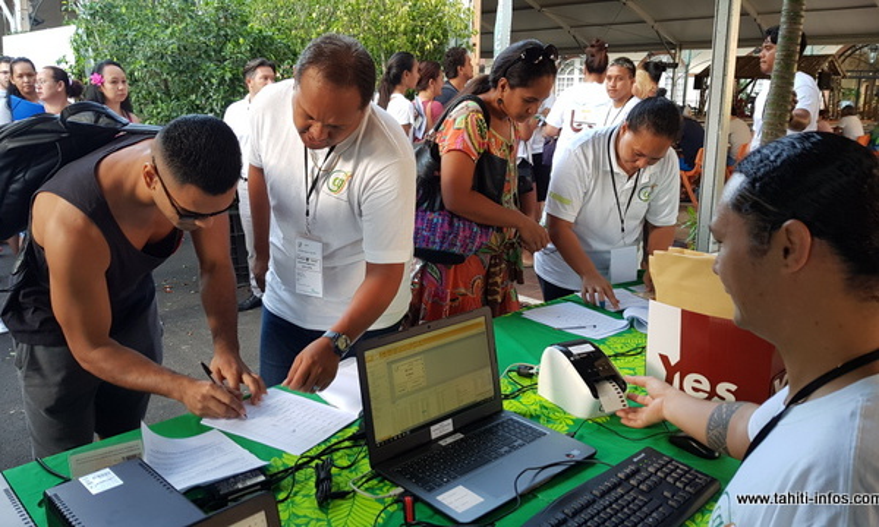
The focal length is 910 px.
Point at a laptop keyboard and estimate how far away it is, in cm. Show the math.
Pixel: (468, 453)
Edges: (406, 477), (544, 431)
Size in the image = √((544 − 406)² + (477 − 431)²) = 145 px
Actual size ≈ 28.9 cm
Distance from the camera = focal length × actual size ÷ size in the image = 910 × 28.9 ÷ 145 = 181.4 cm
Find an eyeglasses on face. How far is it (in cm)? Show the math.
Pixel: (185, 211)
Edges: (153, 169), (214, 215)
Size in the image = √((214 − 153)² + (215 − 169)²) = 76 px
Actual size ≈ 16.1 cm
Distance from the camera = focal length × actual size ÷ size in the image = 910 × 16.1 ÷ 76 = 192.8 cm
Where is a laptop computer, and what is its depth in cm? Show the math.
Pixel: (451, 419)
Edges: (375, 340), (522, 492)
Size in the image = √((522 − 375)² + (492 − 340)²) = 211 px
Actual size ≈ 41.9 cm
Distance from the camera = focal length × actual size ÷ size in the image = 910 × 41.9 ÷ 211 = 180.7 cm
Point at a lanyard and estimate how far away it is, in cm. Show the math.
Pixel: (614, 185)
Edges: (617, 128), (624, 240)
Size in the image = √((624 − 617)² + (240 − 128)²) = 112 px
Actual size ≈ 36.5 cm
Distance from the camera = focal length × actual size ÷ size in the image = 910 × 36.5 ÷ 112 = 296.6 cm
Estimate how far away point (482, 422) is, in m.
1.923
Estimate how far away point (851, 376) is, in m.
1.282
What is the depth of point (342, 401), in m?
2.033
